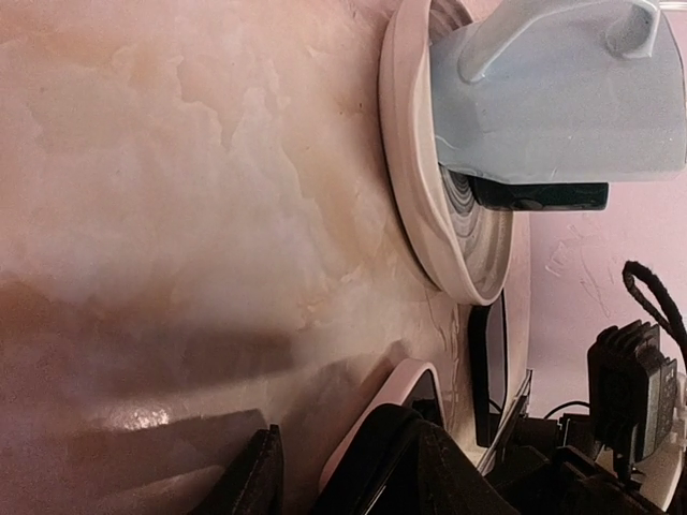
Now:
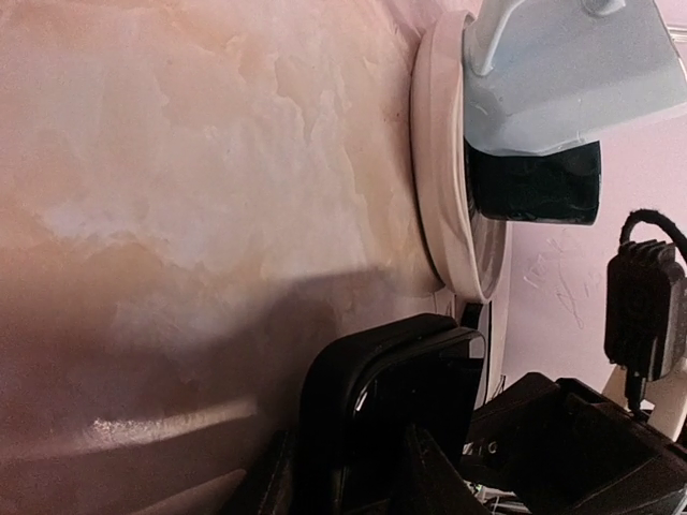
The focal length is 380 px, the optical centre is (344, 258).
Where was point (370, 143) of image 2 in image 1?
[321, 139]
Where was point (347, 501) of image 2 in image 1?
out of view
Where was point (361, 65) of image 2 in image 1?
[303, 55]
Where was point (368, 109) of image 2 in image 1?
[316, 103]
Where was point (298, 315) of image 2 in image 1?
[230, 342]
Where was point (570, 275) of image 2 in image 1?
[593, 261]
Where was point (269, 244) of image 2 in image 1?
[181, 267]
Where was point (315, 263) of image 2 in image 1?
[247, 282]
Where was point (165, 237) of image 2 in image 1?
[49, 273]
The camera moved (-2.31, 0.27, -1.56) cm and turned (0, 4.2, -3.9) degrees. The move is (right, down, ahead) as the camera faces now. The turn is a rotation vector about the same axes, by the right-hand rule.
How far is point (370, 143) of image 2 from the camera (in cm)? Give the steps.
Match in image 1: (321, 139)
Lens distortion: small
Without the rotation = (321, 139) rotated by (0, -4.2, 3.9) degrees = (301, 136)
Parallax in x = 301 - 370 = -69 px
Pixels from centre = 301 - 344 = -43 px
Depth = (focal length * move right - pixels from centre * move ahead) / parallax = (380 * (-2.31) - (-43) * (-1.56)) / (-69) = (-877.8 - 67.08) / (-69) = -944.88 / (-69) = 13.7 cm
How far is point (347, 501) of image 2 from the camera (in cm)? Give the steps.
Match in image 1: out of view, so can't triangulate
Depth: about 8.0 cm
